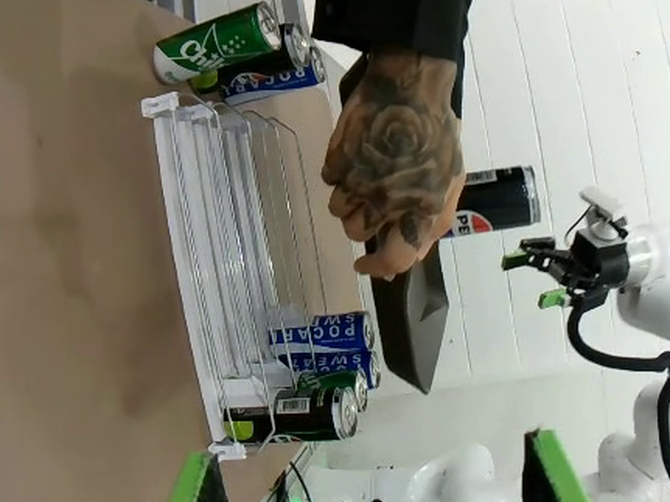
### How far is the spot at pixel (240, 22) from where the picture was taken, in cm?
50.9 cm

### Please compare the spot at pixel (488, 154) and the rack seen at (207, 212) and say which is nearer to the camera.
The rack seen at (207, 212)

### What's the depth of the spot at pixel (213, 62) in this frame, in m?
0.541 m

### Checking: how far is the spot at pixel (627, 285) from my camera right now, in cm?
75.2 cm

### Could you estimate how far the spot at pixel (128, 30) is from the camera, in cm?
51.1 cm

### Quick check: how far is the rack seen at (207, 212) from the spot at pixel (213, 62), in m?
0.168 m

